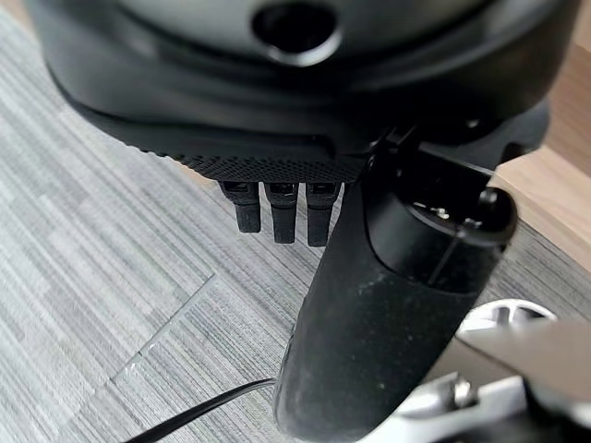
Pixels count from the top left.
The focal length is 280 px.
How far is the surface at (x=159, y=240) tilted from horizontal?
0°
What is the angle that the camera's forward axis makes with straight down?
14°
